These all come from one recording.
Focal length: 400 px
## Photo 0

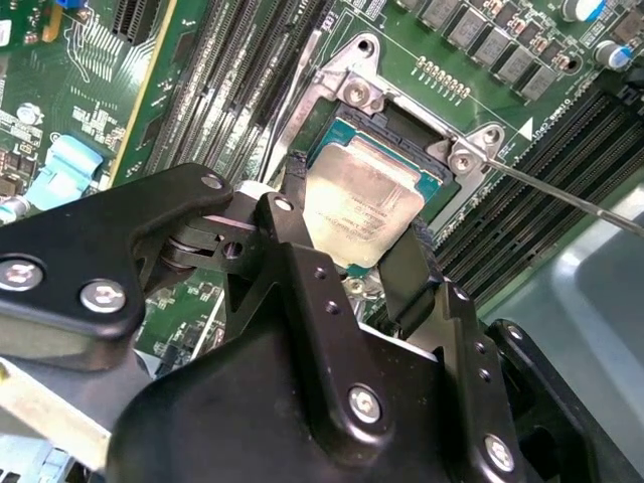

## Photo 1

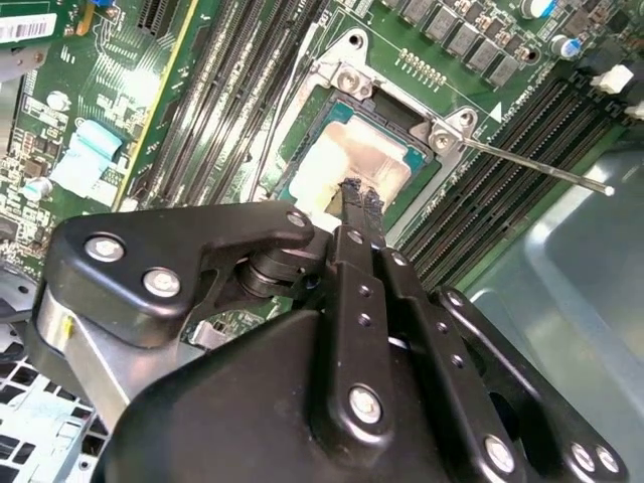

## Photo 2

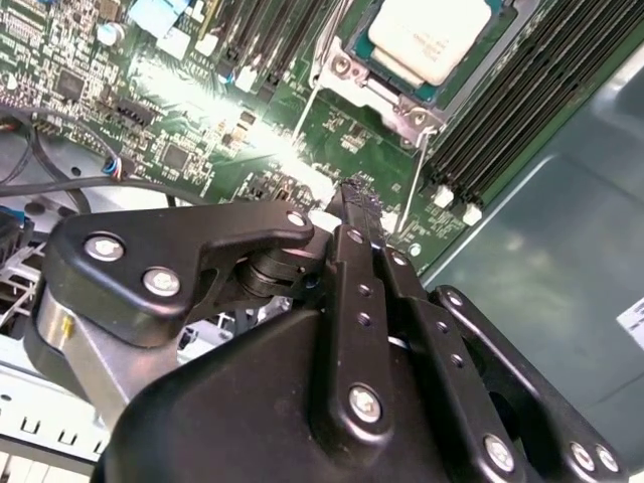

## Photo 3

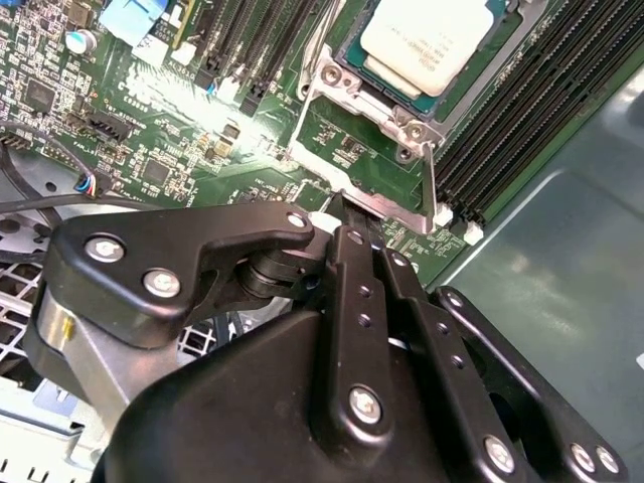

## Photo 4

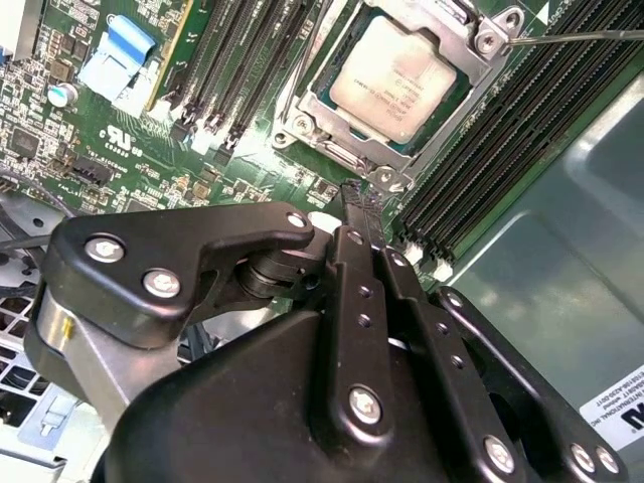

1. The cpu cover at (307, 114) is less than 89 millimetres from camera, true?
No.
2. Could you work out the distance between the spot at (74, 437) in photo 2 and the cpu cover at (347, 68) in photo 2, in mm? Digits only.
234
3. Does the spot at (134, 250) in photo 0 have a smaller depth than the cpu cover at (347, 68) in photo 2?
Yes.
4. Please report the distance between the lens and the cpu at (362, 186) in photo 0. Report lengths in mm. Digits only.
141
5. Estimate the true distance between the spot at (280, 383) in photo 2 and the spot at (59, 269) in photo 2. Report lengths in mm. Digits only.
41
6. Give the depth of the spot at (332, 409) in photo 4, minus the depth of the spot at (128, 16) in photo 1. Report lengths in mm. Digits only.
-87
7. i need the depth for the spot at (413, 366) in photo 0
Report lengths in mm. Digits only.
85
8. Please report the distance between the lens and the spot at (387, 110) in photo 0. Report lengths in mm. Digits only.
140
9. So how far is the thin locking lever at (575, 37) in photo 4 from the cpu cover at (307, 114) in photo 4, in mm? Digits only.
101
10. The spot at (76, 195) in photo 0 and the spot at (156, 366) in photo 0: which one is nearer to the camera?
spot at (76, 195) in photo 0
